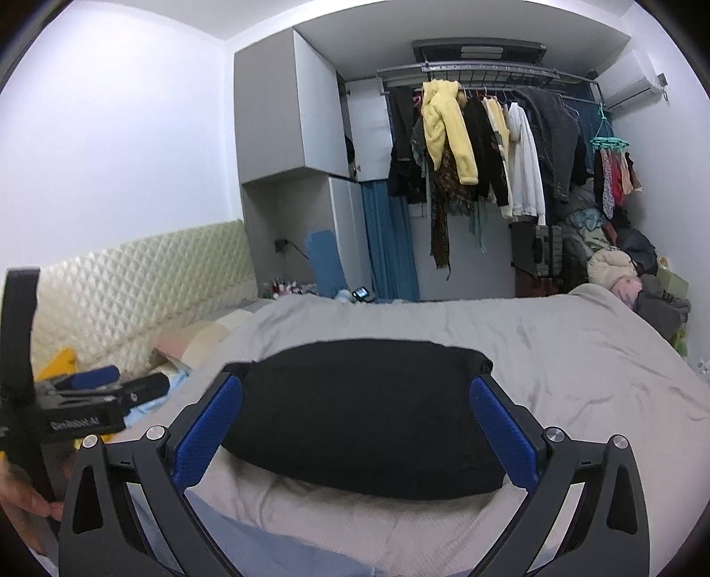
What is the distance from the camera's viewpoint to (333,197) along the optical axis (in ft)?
5.731

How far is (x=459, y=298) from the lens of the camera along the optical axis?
2.591 metres

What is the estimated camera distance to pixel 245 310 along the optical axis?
1.174 metres

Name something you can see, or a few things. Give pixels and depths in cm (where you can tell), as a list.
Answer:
- ceiling fixture [479,46]
- yellow jacket [448,132]: 124.8 cm

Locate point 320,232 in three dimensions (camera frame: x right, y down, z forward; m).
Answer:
(-0.195, -0.382, 1.576)

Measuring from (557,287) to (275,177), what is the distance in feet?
7.184

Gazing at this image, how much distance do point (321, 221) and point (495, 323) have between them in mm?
1308

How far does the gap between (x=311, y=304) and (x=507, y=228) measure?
2020mm

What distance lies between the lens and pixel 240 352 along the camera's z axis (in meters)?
0.867

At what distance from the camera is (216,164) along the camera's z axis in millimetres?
1374

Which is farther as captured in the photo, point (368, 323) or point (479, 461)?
point (368, 323)

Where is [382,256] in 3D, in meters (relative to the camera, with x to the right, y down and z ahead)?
(0.269, -0.382, 2.512)

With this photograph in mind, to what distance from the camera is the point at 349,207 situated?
2034 mm

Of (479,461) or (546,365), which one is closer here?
(479,461)

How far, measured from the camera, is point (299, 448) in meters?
0.340

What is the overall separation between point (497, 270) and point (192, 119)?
2763mm

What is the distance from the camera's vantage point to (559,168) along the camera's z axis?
118.6cm

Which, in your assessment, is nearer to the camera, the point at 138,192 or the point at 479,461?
the point at 479,461
